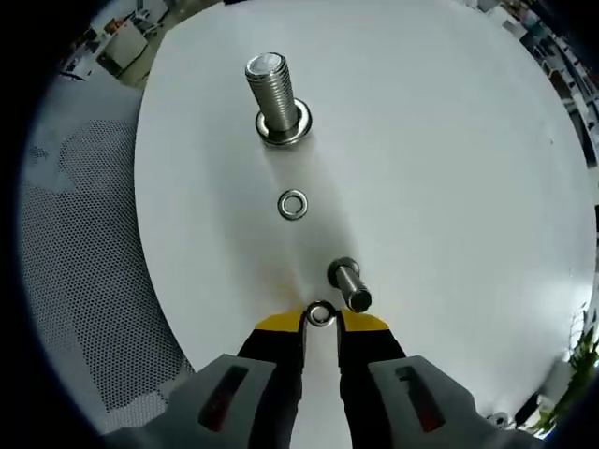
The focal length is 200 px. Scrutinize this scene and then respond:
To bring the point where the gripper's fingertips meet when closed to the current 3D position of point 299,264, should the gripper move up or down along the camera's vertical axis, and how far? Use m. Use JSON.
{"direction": "up", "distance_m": 0.029}

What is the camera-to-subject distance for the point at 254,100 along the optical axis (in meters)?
0.136

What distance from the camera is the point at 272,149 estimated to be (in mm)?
133

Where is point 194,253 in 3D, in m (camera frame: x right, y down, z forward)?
(-0.091, 0.022, 0.132)

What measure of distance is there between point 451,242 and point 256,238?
0.478 ft

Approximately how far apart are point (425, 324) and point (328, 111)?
0.182 meters

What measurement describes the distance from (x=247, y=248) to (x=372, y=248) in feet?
0.277

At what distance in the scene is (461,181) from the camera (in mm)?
128

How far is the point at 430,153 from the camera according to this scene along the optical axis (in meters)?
0.130

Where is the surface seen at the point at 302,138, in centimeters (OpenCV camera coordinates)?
(-0.7, -6.2, 13.3)

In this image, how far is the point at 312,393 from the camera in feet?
0.404

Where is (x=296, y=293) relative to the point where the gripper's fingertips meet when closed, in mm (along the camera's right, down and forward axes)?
(-22, -9, 0)

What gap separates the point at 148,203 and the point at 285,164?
0.136m

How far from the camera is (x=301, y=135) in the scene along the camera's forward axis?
118 millimetres

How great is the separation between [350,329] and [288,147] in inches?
4.78

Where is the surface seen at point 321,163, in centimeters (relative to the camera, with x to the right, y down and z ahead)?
(0.6, -4.2, 13.1)

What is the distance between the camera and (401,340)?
123mm

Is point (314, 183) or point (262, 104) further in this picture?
point (314, 183)

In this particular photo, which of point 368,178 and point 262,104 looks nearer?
point 262,104

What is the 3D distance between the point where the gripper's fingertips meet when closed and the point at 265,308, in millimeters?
45

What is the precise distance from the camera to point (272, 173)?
13.2 centimetres

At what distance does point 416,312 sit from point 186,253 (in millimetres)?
183

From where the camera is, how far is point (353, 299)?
65 mm

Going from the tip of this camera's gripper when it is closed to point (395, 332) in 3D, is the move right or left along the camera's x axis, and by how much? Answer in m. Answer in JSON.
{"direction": "right", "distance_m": 0.051}
